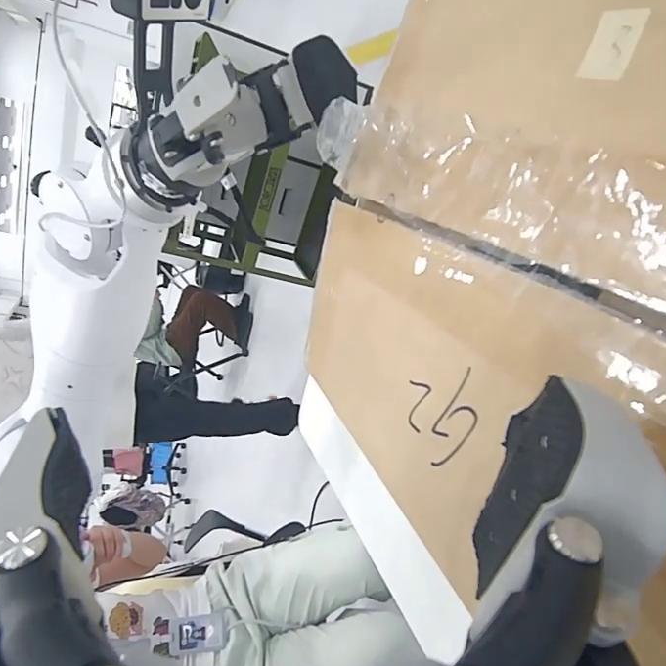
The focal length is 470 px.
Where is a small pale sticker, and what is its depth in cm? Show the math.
Position in the image: (617, 32)
Edge pixels: (598, 79), (629, 9)
Size in pixels = √((629 - 598)² + (79 - 9)²) = 77 px
Real size ≈ 2.1 cm
Depth = focal length × real size / size in pixels = 470 × 2.1 / 77 = 12.8 cm
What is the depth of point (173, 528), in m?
3.845
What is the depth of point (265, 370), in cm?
271.8
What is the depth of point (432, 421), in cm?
19.7
